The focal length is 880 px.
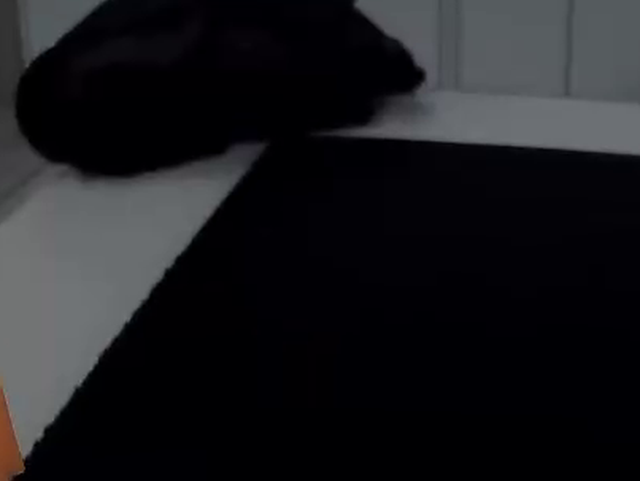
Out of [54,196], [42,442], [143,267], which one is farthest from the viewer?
[54,196]

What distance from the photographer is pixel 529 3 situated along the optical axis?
128.25 inches

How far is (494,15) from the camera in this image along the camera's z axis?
3308 mm

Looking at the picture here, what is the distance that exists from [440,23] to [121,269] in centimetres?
291.5

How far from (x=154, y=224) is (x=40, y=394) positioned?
10.28 inches

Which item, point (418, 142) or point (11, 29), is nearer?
point (418, 142)

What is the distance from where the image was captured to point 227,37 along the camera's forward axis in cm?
84.7

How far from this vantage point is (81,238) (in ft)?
2.337

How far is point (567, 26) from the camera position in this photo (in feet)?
10.703

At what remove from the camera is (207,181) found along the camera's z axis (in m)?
0.828

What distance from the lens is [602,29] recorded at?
10.638 feet

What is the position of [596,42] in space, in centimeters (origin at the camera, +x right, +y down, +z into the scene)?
(109.5, -79.8, 327.2)

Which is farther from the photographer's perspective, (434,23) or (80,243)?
(434,23)

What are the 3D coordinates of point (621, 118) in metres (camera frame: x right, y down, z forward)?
(0.367, -0.151, 1.008)

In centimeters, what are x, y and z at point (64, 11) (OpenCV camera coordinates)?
(-114.1, -101.6, 361.0)

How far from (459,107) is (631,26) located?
2511 millimetres

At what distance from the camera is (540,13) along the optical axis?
128.54 inches

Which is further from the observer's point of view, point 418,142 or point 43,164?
point 43,164

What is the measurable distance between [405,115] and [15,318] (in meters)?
0.566

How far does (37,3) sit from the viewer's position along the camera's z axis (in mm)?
3613

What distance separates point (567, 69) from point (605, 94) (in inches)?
7.58

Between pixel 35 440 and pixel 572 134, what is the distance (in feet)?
2.288

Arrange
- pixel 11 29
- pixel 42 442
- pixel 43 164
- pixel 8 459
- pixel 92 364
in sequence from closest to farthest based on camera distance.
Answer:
pixel 8 459 < pixel 42 442 < pixel 92 364 < pixel 43 164 < pixel 11 29
